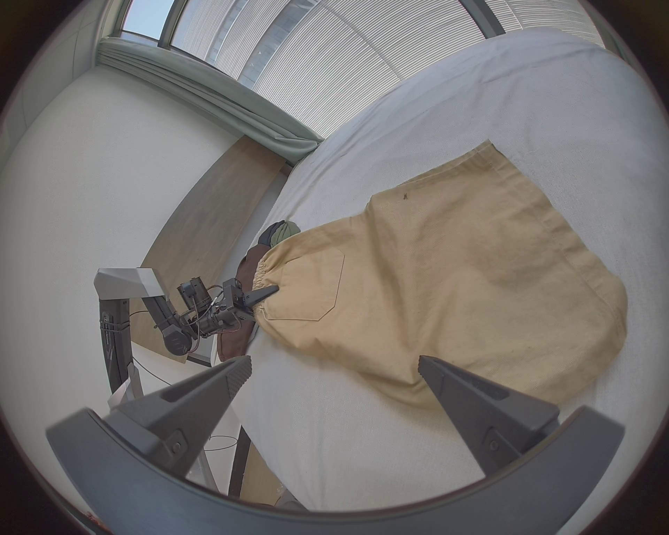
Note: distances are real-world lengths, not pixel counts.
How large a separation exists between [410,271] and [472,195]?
11.9 cm

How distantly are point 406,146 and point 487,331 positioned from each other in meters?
0.360

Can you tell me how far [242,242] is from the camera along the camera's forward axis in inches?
39.16

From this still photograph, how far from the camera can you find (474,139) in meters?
0.188

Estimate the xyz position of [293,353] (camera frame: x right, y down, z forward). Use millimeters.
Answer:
(-67, 143, 283)

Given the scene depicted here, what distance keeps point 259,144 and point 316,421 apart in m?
1.586

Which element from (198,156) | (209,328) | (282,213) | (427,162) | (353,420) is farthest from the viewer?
(198,156)

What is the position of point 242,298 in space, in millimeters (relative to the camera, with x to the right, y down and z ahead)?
(-180, 60, 331)

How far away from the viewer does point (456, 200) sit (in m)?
0.178

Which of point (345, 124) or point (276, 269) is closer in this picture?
point (276, 269)

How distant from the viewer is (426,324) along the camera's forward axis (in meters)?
0.145

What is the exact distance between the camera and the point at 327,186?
1.703 ft

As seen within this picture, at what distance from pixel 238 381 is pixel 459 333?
160mm

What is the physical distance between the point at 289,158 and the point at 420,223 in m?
1.342

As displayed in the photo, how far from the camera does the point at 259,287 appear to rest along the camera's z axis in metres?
0.351

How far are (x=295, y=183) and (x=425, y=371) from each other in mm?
989

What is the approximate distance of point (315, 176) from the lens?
2.195ft

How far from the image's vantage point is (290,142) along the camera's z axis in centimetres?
107.6

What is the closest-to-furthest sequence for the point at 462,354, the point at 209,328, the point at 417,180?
the point at 462,354, the point at 417,180, the point at 209,328

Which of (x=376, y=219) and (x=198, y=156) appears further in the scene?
(x=198, y=156)

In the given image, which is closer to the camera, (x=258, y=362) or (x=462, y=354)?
(x=462, y=354)

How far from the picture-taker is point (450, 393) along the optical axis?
0.062m

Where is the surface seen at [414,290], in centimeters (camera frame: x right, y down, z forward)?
(7.7, 2.1, 16.3)
